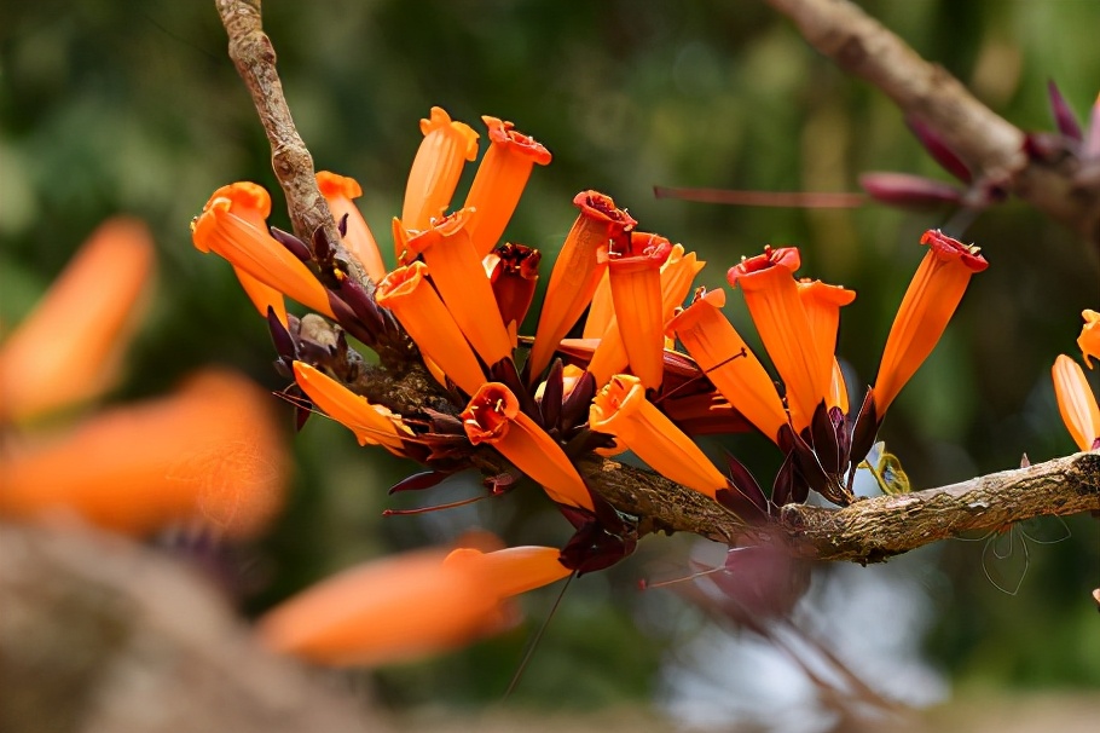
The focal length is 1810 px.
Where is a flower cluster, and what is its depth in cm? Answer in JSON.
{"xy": [561, 374], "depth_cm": 42.9}
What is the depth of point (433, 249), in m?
0.421
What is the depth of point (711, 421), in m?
0.444
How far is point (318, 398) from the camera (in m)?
0.415
